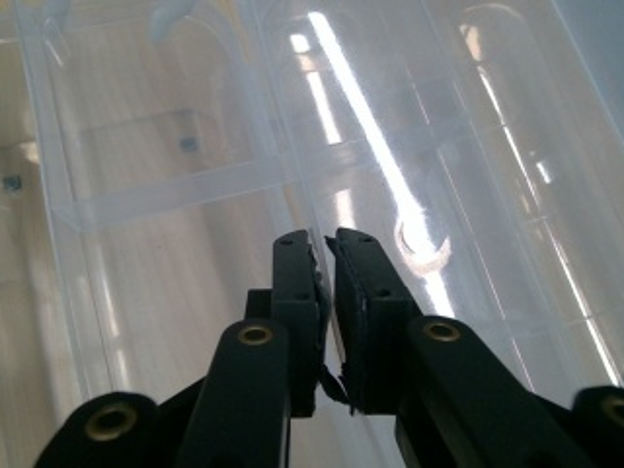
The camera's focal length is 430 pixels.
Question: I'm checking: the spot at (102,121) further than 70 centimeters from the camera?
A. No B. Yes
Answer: A

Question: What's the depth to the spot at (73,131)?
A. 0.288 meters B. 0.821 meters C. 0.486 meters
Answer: A

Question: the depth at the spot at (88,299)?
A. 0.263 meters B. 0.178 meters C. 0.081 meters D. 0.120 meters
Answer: A

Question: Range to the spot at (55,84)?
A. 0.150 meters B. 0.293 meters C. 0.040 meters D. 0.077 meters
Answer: B

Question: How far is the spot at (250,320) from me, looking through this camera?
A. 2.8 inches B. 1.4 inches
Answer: A

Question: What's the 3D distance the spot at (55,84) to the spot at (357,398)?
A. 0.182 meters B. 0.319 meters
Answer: B

